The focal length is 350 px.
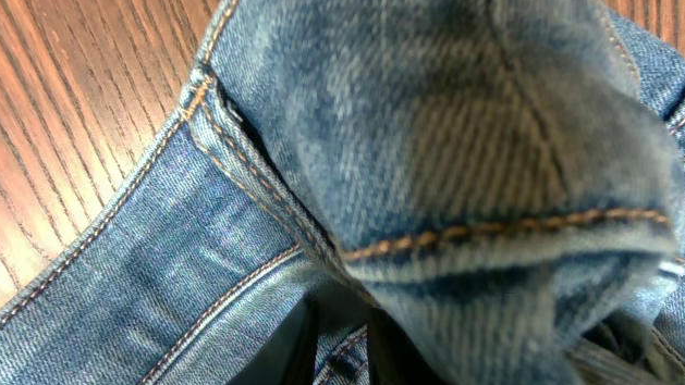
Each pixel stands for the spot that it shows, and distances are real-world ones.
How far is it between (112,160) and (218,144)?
34mm

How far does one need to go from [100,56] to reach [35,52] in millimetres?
18

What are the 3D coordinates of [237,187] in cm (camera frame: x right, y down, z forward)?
(-3.0, -0.1, 10.1)

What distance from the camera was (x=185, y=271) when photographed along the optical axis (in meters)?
0.110

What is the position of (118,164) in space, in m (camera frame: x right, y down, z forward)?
(-0.066, -0.008, 0.103)

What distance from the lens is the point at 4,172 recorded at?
0.354 ft

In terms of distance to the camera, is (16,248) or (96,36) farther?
(16,248)

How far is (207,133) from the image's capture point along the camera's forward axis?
9.6cm

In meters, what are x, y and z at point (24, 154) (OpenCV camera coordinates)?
(-0.095, -0.011, 0.106)

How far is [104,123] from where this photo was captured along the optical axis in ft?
0.330

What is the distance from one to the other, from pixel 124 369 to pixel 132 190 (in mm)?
60

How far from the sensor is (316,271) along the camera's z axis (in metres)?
0.105

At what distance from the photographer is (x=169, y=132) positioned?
9.9 cm

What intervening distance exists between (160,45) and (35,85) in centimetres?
4.0

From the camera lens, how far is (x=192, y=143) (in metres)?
0.098

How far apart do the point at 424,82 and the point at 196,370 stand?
111 millimetres

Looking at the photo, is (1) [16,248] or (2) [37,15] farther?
(1) [16,248]

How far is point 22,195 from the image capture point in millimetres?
110

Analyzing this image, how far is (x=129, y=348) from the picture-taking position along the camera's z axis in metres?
0.114

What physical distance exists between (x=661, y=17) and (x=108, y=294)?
17.2 cm
